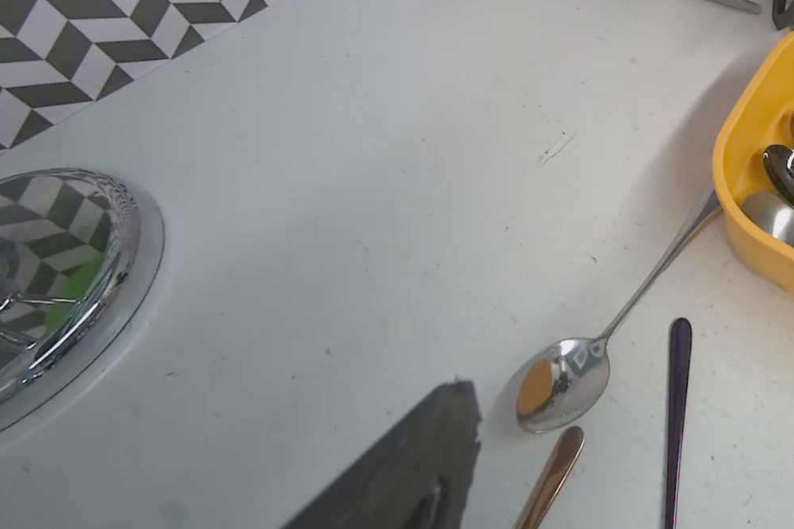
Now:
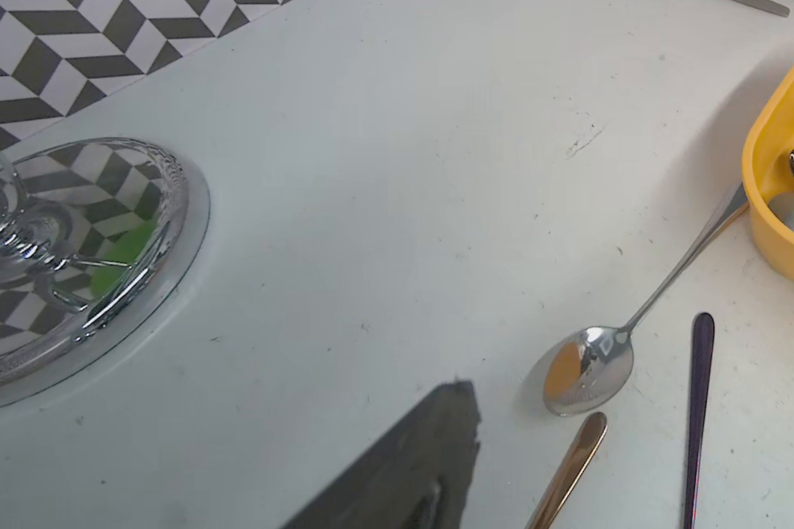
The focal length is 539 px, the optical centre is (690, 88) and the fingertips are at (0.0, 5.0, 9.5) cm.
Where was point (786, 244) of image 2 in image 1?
[760, 245]
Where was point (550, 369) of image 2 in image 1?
[523, 385]
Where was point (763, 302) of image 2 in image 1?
[740, 304]
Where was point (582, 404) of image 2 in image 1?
[557, 419]
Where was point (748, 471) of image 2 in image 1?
[729, 477]
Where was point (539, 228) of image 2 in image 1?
[510, 241]
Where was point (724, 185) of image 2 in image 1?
[699, 187]
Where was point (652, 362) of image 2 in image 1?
[629, 371]
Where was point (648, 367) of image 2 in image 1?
[624, 376]
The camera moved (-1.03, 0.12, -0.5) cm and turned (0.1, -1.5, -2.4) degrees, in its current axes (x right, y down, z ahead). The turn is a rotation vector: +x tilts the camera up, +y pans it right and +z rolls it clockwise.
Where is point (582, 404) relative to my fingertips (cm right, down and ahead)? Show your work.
In image 1: (557, 419)
Lens distortion: small
With the camera's turn undone = (557, 419) rotated by (-0.1, 1.5, 2.4) degrees = (558, 413)
Parallax in x = 558 − 582 = -24 px
Pixels from centre = 558 − 690 = -132 px
Depth = (focal length × move right − pixels from centre × move ahead) / parallax = (539 × (-1.03) − (-132) × (-0.5)) / (-24) = (-555.17 − 66) / (-24) = -621.17 / (-24) = 25.9 cm
Right of the camera ≈ -5.3 cm
Down from the camera ≈ 14.2 cm
From the fingertips = (right, down, depth) − fingertips = (-5.3, 14.2, 25.9) − (0.0, 5.0, 9.5) = (-5.3, 9.2, 16.4) cm
Is that point where the fingertips would close? no
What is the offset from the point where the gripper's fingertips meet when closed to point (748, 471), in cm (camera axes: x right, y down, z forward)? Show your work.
In image 1: (729, 477)
Lens distortion: small
With the camera's turn undone = (729, 477) rotated by (-0.1, 1.5, 2.4) degrees = (727, 481)
Parallax in x = 727 − 748 = -21 px
Pixels from centre = 727 − 690 = 37 px
Depth = (focal length × move right − pixels from centre × move ahead) / parallax = (539 × (-1.03) − 37 × (-0.5)) / (-21) = (-555.17 − (-18.5)) / (-21) = -536.67 / (-21) = 25.6 cm
Right of the camera ≈ 2.6 cm
Down from the camera ≈ 17.0 cm
From the fingertips = (right, down, depth) − fingertips = (2.6, 17.0, 25.6) − (0.0, 5.0, 9.5) = (2.6, 12.0, 16.1) cm
Is that point where the fingertips would close? no
